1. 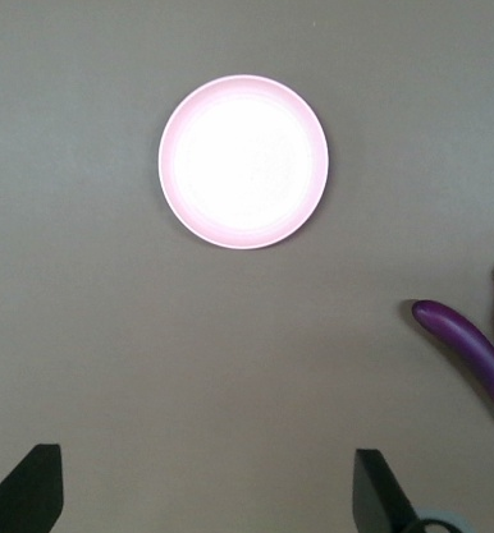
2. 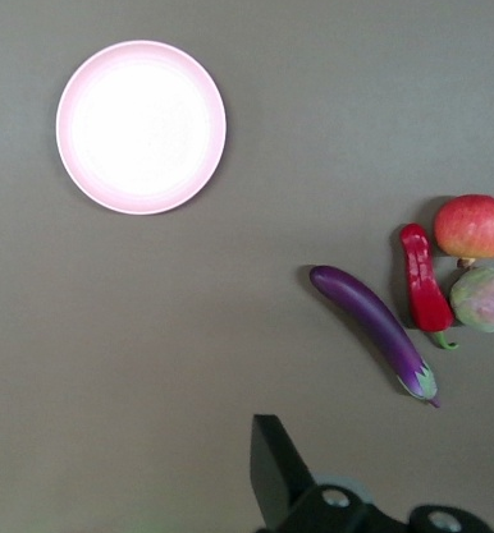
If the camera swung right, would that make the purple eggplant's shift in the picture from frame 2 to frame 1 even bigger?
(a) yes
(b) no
(b) no
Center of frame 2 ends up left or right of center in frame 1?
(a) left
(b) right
(b) right
